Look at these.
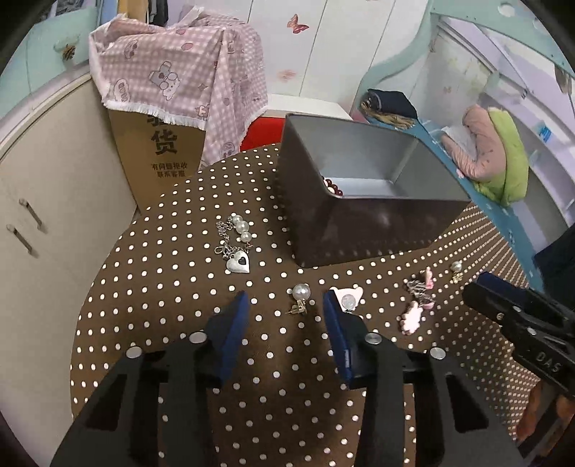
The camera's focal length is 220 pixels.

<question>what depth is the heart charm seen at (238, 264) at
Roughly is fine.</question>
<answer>Close to 14 cm.</answer>
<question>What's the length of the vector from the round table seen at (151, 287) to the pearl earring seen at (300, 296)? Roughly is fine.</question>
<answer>It's about 10 cm.</answer>
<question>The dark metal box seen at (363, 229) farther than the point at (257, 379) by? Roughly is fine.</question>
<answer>2 cm.</answer>
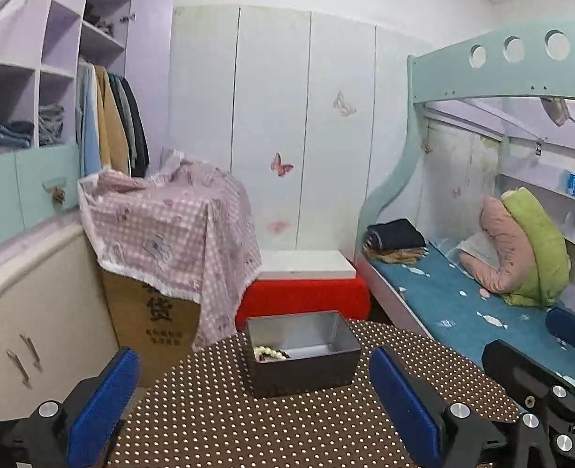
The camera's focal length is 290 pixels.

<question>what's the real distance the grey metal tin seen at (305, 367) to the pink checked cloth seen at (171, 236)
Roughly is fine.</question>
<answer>67 cm</answer>
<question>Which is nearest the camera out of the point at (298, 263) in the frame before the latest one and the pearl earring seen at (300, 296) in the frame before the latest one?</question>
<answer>The pearl earring seen at (300, 296) in the frame before the latest one, by the look of it.</answer>
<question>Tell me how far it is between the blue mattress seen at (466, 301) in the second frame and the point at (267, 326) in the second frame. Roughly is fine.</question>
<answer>~119 cm</answer>
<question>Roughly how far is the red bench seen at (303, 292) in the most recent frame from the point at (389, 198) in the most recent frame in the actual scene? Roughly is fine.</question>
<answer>My estimate is 81 cm.</answer>
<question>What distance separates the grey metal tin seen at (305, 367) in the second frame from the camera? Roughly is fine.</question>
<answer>The camera is 33 cm from the grey metal tin seen at (305, 367) in the second frame.</answer>
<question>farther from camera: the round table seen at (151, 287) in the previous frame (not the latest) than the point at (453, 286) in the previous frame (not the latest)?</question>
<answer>No.</answer>
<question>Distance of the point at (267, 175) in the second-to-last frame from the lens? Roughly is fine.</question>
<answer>21 cm, roughly.</answer>
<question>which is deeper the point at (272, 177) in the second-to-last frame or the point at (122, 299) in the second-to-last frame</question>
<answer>I'd go with the point at (272, 177) in the second-to-last frame.</answer>
